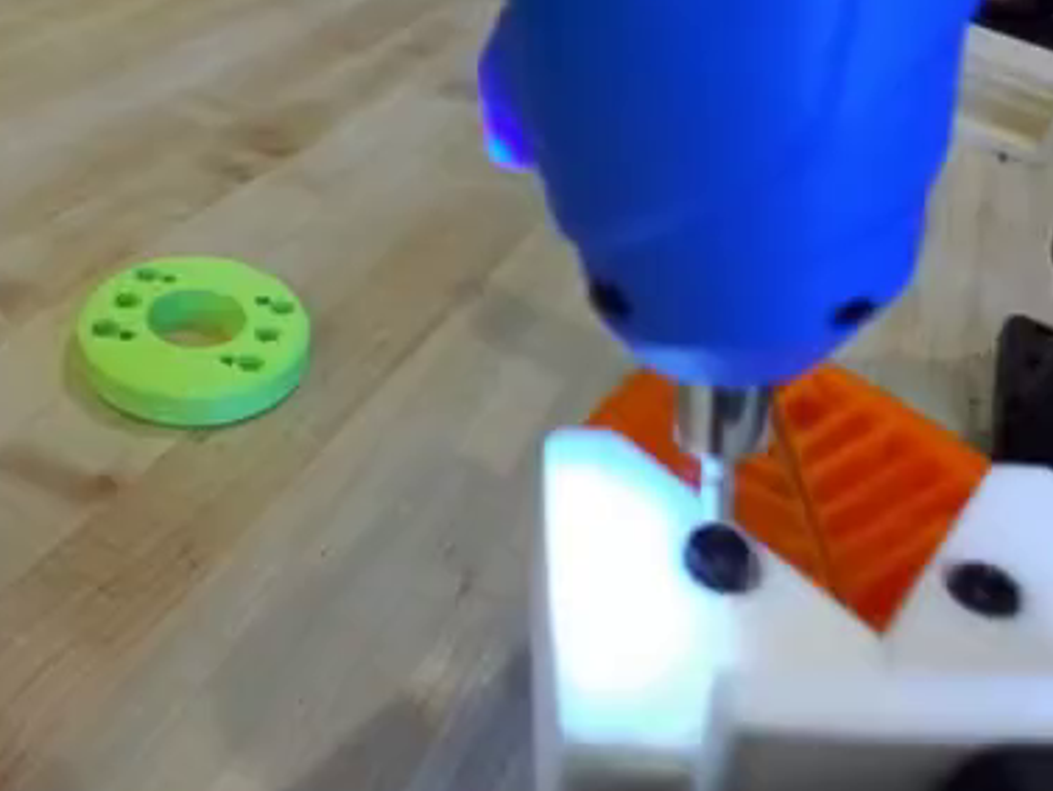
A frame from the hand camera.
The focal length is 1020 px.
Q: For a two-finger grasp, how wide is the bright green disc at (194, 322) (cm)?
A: 8.8 centimetres or so.
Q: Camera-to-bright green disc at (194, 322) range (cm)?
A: 43.1 centimetres.
